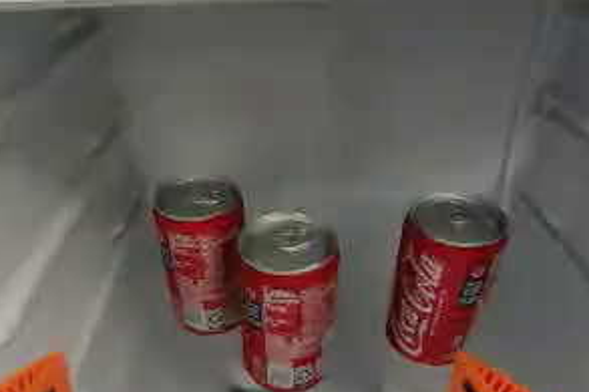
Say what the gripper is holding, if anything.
Nothing
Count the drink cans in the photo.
Three cans
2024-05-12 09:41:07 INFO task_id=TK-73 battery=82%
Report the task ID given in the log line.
The task ID is TK-73.
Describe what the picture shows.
Red Coca-Cola cans with silver tops stand inside a pale, fridge-like compartment, with the orange tips of a gripper at the bottom edge.
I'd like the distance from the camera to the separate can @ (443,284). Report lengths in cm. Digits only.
27.2
